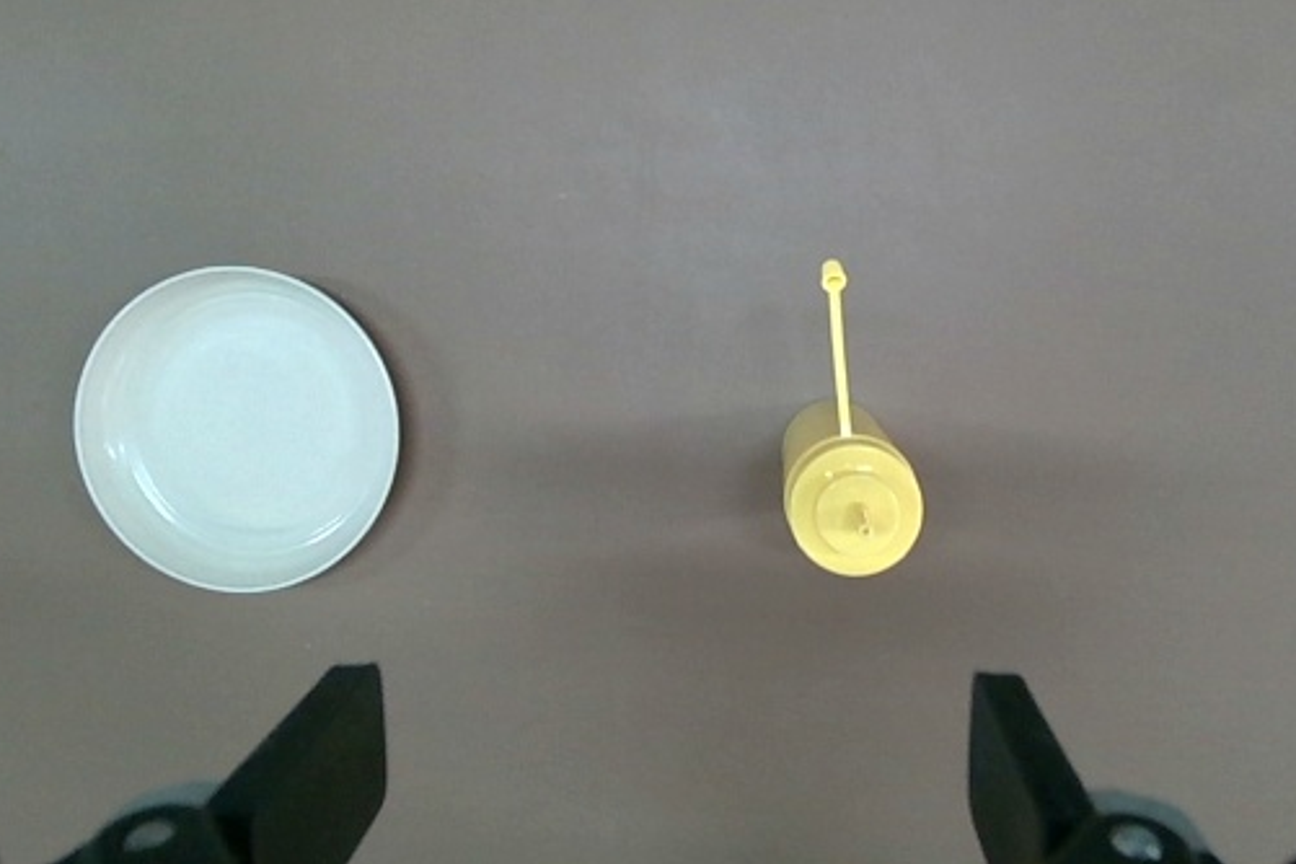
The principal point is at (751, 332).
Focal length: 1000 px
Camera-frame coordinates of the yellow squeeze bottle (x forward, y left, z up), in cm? (44.8, -4.5, -6.8)
